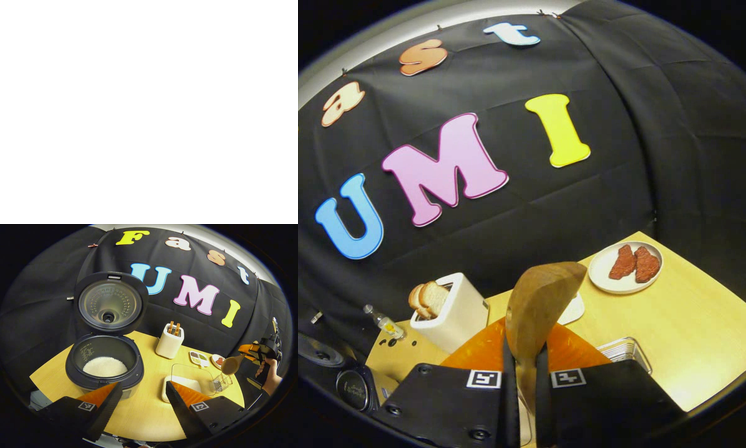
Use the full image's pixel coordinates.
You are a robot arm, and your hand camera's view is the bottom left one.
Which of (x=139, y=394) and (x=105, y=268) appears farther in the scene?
(x=105, y=268)

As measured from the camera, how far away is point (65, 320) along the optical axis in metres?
0.665

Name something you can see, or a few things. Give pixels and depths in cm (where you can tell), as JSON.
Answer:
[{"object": "wooden spoon", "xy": [230, 364]}, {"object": "white toaster", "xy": [169, 340], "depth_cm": 52.4}, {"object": "wire chopstick holder", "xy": [221, 381]}, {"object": "divided dish", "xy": [199, 357], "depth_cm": 65.7}, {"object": "dark rice cooker", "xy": [104, 373], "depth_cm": 31.4}]

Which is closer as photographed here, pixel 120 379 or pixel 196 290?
pixel 120 379

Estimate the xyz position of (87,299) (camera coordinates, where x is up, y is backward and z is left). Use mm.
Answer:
(130, -247, 191)

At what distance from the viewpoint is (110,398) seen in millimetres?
87

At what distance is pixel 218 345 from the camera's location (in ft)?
2.669

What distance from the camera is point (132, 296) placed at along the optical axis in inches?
10.94

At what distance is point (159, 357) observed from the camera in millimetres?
577

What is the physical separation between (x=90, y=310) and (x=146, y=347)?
441 mm

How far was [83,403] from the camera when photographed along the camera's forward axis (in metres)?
0.058

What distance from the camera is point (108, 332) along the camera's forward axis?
349mm

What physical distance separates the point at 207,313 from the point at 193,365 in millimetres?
489

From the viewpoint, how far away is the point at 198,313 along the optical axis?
72.9 cm

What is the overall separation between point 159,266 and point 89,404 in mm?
902

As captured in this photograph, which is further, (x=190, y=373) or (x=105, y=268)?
(x=105, y=268)

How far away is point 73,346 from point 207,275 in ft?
3.295

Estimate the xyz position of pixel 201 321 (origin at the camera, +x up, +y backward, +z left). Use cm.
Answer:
(14.6, -74.7, -44.2)
